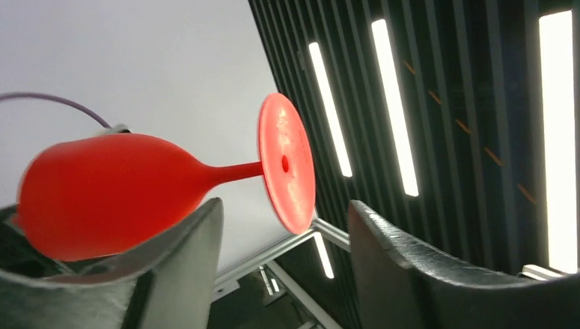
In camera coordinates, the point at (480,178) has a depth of 1.66 m.
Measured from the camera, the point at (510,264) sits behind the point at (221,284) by 0.89 m.
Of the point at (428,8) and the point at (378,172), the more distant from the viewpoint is the point at (378,172).
